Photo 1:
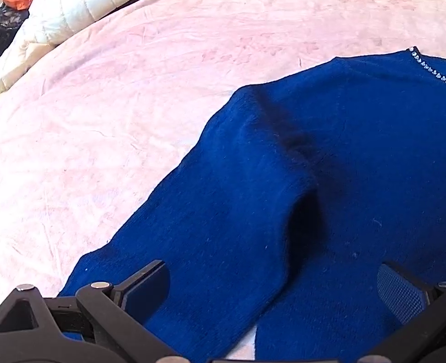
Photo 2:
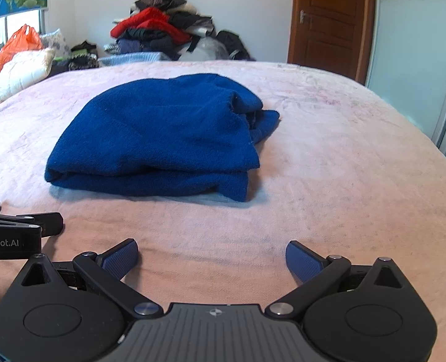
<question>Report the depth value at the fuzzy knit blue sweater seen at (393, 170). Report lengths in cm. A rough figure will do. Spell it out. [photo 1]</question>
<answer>twenty-two centimetres</answer>
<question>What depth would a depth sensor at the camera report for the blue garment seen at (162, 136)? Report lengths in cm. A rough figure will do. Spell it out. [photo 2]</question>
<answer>twenty centimetres</answer>
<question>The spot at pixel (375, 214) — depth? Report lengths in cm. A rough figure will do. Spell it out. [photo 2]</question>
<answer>seventeen centimetres</answer>
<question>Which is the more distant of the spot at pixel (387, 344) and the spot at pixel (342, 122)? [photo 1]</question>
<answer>the spot at pixel (342, 122)</answer>
